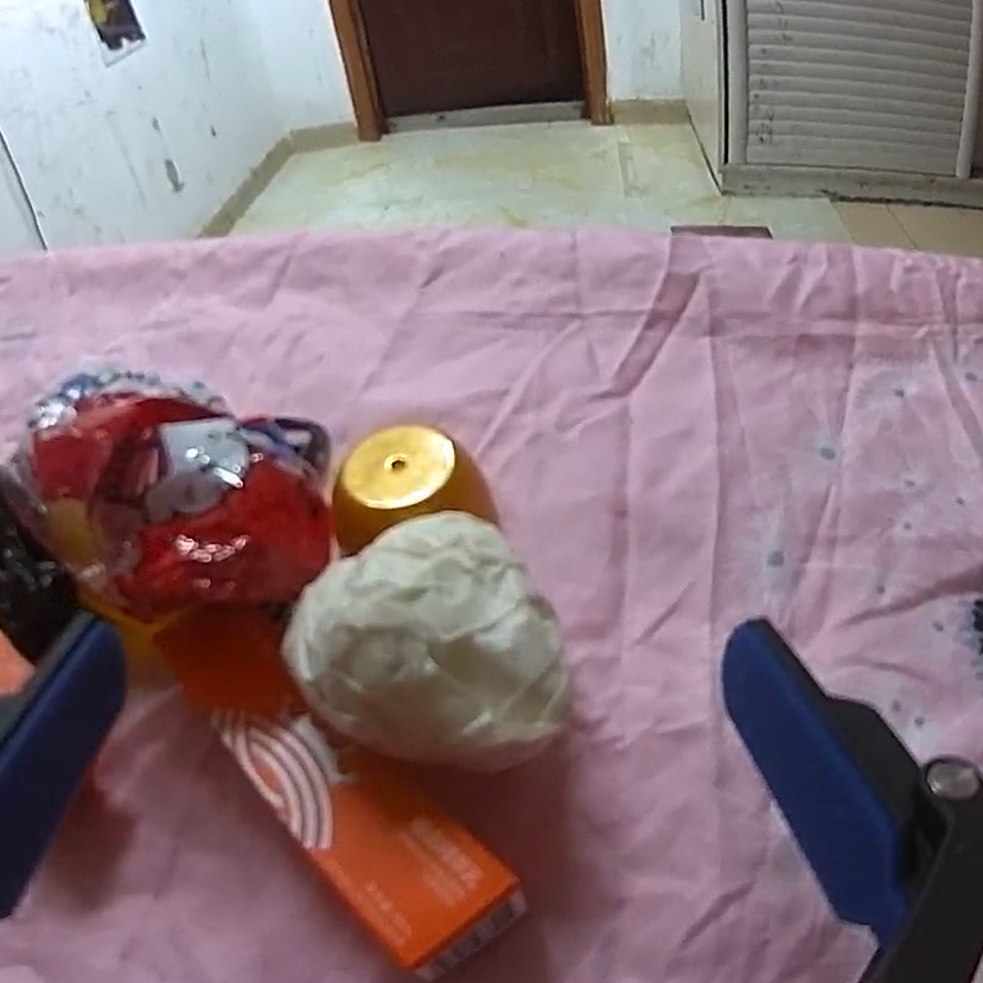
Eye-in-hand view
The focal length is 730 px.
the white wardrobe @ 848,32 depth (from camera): 1430 mm
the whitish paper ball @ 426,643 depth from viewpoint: 113 mm
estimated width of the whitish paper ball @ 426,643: 42 mm
